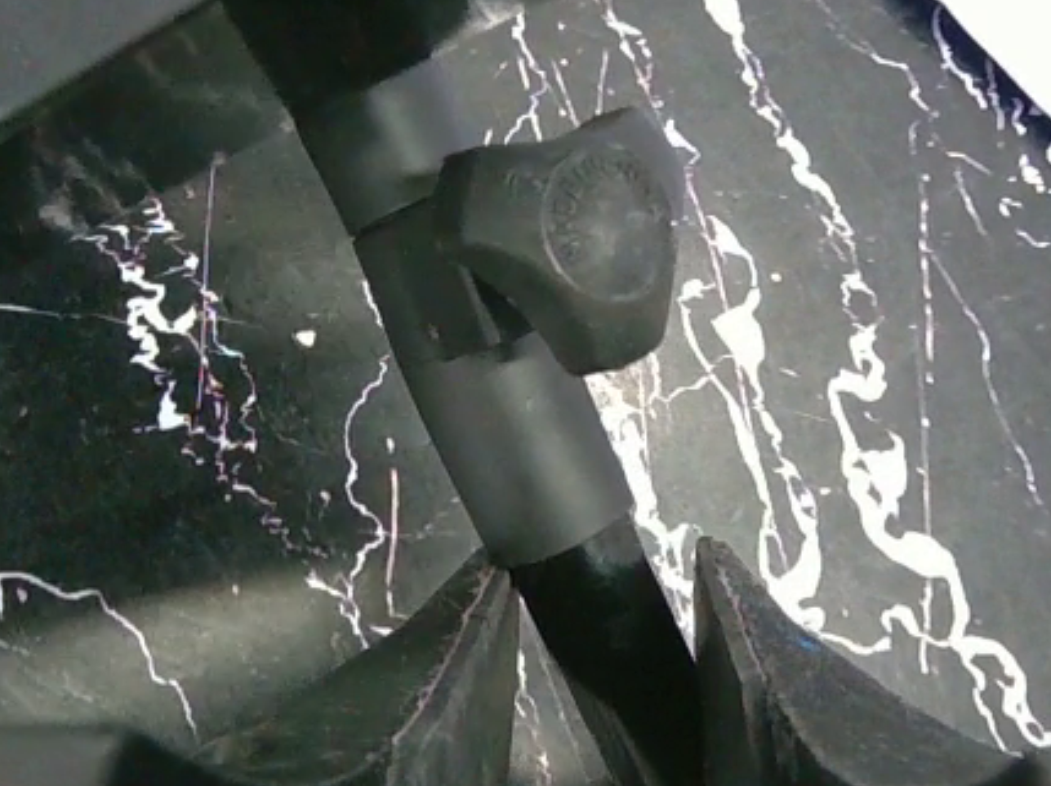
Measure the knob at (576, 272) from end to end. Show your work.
Actual span ~ 2.4 cm
Endpoints: (542, 143), (603, 370)
Apparent span = sqrt((603 - 542)**2 + (370 - 143)**2) = 235 px
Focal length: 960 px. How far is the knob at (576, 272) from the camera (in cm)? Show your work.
Distance = focal length * actual span / apparent span = 960 * 2.4 / 235 = 9.8 cm
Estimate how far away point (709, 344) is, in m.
0.278
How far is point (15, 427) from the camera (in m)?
0.214
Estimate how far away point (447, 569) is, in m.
0.242
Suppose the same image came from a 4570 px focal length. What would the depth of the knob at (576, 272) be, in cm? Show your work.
Distance = focal length * actual span / apparent span = 4570 * 2.4 / 235 = 46.7 cm
